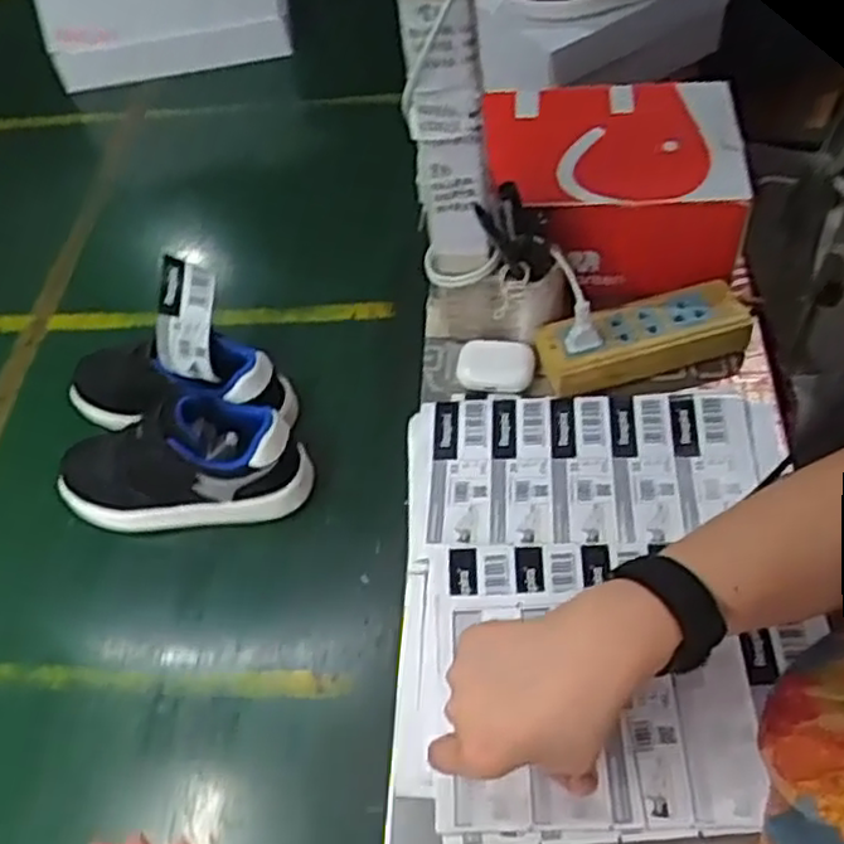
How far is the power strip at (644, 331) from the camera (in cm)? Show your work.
Edges: (539, 367), (750, 311)
Real size across the line of sight ≈ 16.7 cm
Size in pixels = sqrt((750 - 539)^2 + (367 - 311)^2) = 218 px
Focal length ≈ 860 px
Depth = focal length * real size / size in pixels = 860 * 16.7 / 218 = 65.9 cm
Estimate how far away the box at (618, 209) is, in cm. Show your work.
Edges: (490, 177), (750, 179)
Real size across the line of sight ≈ 21.9 cm
Size in pixels = sqrt((750 - 490)^2 + (179 - 177)^2) = 260 px
Depth = focal length * real size / size in pixels = 860 * 21.9 / 260 = 72.4 cm
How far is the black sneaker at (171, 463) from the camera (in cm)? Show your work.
Edges: (57, 479), (311, 457)
Real size across the line of sight ≈ 19.1 cm
Size in pixels = sqrt((311 - 57)^2 + (479 - 457)^2) = 255 px
Depth = focal length * real size / size in pixels = 860 * 19.1 / 255 = 64.4 cm
